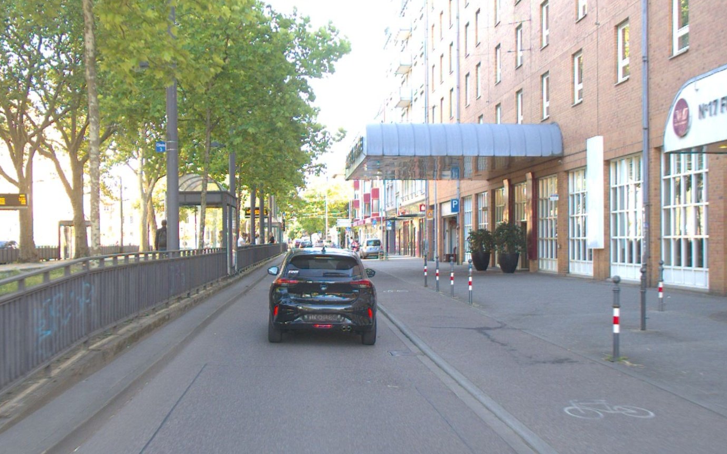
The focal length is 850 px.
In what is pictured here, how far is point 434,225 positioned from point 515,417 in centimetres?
5578

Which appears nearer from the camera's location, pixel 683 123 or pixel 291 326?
pixel 291 326

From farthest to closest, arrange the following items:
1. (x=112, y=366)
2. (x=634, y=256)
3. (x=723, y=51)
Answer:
1. (x=634, y=256)
2. (x=723, y=51)
3. (x=112, y=366)

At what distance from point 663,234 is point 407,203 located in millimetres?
51010

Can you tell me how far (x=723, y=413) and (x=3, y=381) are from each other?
615 centimetres

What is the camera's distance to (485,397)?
871cm

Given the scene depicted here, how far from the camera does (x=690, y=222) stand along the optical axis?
78.4 feet

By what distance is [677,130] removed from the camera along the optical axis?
16.7 metres

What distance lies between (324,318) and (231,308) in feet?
24.0

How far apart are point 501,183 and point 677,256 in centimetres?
1858

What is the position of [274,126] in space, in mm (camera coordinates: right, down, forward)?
(-2450, -2659, 23482)

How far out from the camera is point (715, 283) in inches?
830

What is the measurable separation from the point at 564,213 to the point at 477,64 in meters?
17.0

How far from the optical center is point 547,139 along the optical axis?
3245cm

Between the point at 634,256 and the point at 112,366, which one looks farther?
the point at 634,256

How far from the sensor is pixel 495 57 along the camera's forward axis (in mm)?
43024

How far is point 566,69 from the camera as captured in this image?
3195 centimetres

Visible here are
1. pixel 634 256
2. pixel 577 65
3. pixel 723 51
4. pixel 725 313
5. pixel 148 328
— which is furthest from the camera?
pixel 577 65

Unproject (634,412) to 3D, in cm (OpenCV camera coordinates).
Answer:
(246, 161, 786)

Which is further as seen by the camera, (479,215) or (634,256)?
(479,215)

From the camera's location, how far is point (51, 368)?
25.3 ft

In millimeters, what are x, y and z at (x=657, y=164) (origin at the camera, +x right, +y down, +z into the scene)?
(8240, -1663, 24432)

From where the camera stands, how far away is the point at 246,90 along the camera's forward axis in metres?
24.4
